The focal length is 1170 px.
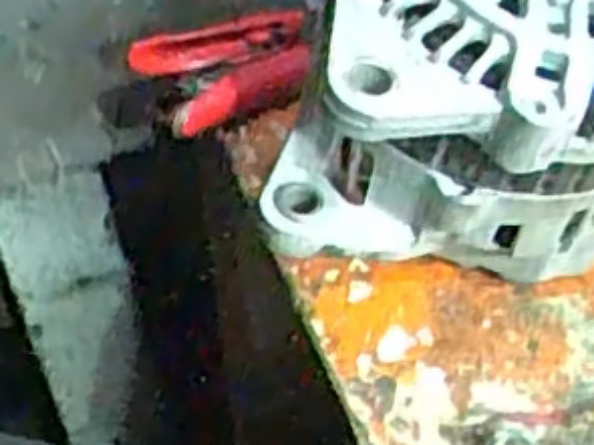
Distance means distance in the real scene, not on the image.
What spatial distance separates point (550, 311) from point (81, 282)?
1.039ft

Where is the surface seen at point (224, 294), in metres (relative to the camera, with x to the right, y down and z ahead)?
(-0.042, 0.042, 0.684)

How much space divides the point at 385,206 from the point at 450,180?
3.4 cm

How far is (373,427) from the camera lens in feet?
1.33

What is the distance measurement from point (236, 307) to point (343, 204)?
0.29 m

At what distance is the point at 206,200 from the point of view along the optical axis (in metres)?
0.63

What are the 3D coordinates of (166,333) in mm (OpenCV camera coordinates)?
(-78, 66, 708)

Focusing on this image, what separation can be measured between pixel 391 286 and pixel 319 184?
0.06m

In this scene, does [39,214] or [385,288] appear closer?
[385,288]

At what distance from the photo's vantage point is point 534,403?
1.345 feet

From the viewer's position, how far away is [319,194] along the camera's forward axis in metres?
0.41

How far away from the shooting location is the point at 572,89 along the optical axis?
35.3 centimetres

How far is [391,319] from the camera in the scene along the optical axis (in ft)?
1.44

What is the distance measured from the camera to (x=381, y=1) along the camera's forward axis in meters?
0.37

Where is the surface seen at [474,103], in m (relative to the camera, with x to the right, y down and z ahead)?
(0.054, -0.036, 0.353)

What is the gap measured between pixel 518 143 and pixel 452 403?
106 millimetres

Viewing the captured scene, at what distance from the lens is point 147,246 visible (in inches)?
26.15

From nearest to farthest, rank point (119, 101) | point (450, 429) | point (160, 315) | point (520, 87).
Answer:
1. point (520, 87)
2. point (450, 429)
3. point (119, 101)
4. point (160, 315)

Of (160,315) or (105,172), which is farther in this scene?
(160,315)

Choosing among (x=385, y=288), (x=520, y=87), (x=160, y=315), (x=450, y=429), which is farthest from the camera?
(x=160, y=315)

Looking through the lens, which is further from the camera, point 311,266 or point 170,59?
point 170,59

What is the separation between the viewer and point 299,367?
2.336ft
